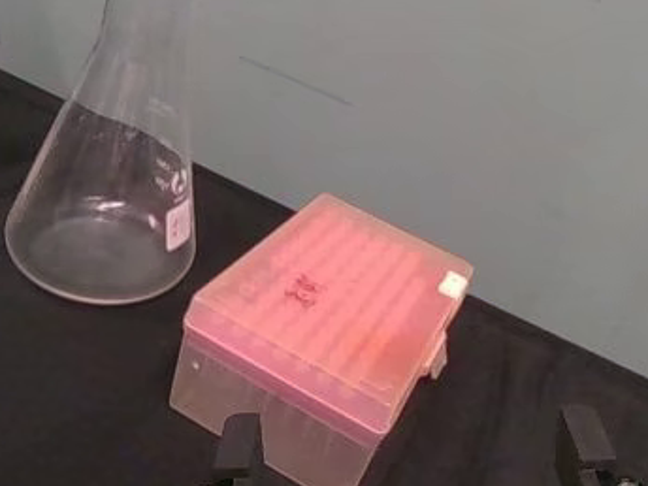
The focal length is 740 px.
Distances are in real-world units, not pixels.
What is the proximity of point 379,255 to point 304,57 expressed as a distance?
39.8 centimetres

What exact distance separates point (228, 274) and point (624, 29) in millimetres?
431

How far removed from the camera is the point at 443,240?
0.704 meters

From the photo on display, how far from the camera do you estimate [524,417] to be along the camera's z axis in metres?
0.357

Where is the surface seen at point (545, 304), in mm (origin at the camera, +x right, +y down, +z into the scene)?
(208, 57, 692)

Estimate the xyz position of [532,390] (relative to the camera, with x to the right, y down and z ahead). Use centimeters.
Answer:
(10.5, 7.4, 37.5)

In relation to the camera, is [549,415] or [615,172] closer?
[549,415]

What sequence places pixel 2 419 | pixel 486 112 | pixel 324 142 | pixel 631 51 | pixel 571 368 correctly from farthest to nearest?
pixel 324 142 > pixel 486 112 > pixel 631 51 > pixel 571 368 > pixel 2 419

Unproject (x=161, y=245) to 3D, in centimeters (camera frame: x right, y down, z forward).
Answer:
(-7.1, 0.1, 33.0)

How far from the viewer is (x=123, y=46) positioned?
288 mm

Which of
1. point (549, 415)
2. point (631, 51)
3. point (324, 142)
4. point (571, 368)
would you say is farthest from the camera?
point (324, 142)

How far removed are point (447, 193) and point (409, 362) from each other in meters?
0.424

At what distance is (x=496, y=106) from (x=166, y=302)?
38.9 cm

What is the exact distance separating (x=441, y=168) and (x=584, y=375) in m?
0.314

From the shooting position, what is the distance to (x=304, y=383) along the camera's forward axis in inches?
10.47

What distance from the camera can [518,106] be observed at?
2.052 ft

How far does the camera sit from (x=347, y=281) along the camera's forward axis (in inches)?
12.20

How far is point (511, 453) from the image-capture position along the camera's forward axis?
13.20 inches

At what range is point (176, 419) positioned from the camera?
29.7 cm

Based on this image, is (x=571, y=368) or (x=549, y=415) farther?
(x=571, y=368)

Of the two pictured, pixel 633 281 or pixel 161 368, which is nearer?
pixel 161 368

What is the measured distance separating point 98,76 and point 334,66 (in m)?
0.404

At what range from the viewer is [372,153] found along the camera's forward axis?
2.289 feet
